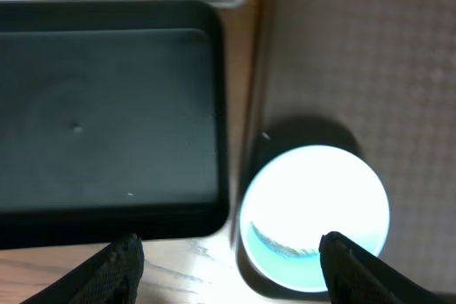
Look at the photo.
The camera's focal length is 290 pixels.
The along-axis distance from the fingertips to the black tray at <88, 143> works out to sixteen centimetres.
